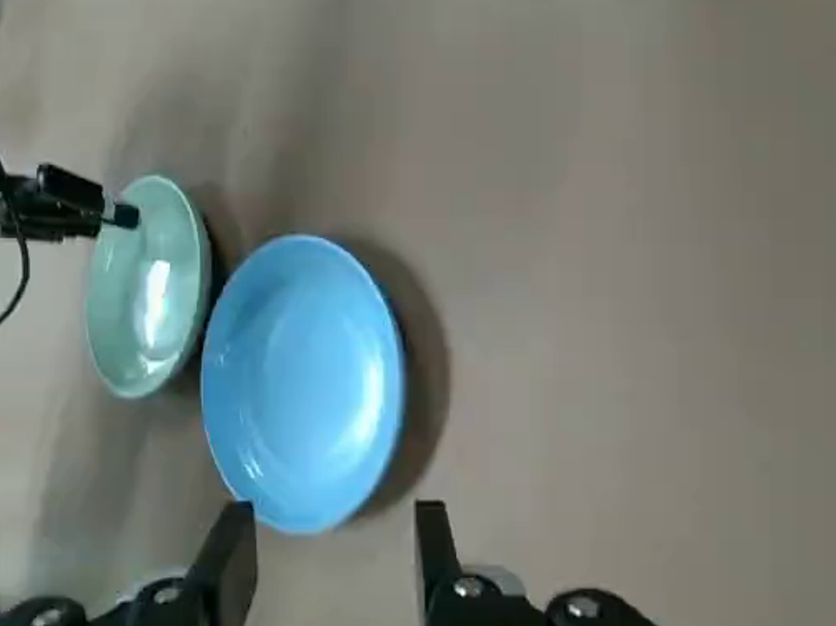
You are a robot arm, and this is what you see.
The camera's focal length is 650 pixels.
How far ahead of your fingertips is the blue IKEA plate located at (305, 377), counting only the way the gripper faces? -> 11.8 in
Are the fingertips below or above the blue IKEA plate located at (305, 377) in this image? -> Below
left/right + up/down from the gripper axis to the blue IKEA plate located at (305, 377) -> 1.6 in left, then 1.3 in down
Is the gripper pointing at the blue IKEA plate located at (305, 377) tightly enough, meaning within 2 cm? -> No
